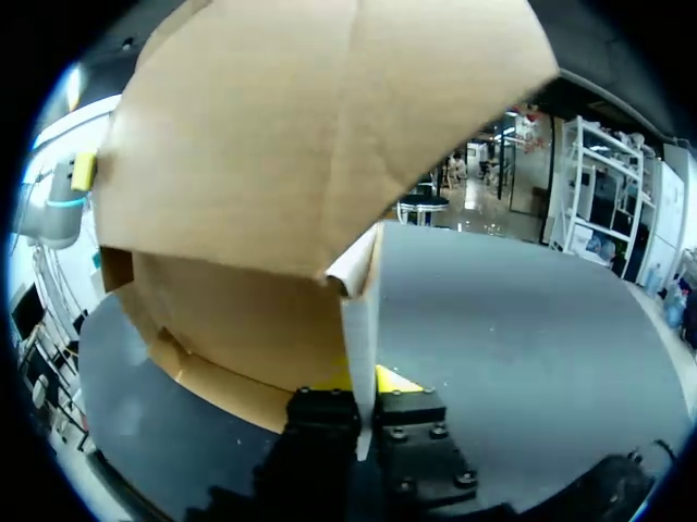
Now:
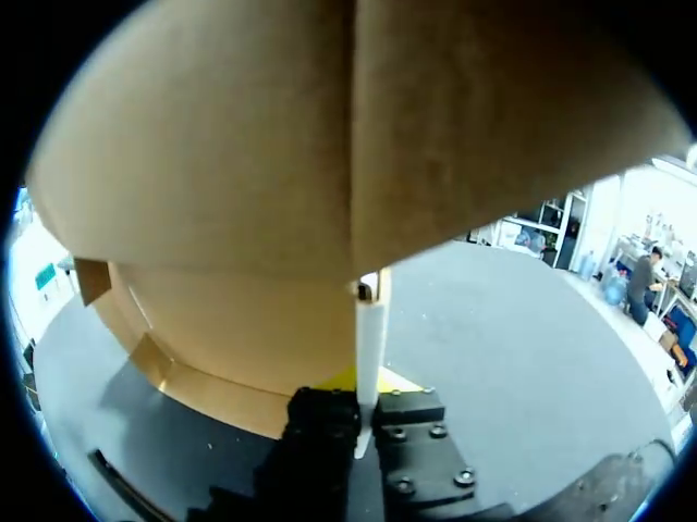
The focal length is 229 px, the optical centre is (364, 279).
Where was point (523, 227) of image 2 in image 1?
[594, 232]
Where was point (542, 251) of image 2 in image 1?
[612, 260]
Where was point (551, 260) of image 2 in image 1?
[620, 270]
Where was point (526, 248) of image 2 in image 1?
[596, 255]
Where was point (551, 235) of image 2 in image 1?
[621, 243]
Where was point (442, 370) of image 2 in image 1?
[495, 395]
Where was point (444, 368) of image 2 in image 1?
[498, 393]
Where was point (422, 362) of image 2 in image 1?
[475, 384]
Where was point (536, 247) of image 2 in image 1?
[606, 255]
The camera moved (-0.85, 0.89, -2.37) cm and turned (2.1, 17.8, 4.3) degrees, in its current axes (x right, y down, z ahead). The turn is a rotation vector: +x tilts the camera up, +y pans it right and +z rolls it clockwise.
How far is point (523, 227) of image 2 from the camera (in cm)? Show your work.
Match in image 1: (594, 232)
Lens distortion: too large to triangulate
Estimated depth ≈ 246.4 cm
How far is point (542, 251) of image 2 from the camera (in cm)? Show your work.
Match in image 1: (612, 260)
Lens distortion: too large to triangulate
Estimated depth ≈ 244.6 cm
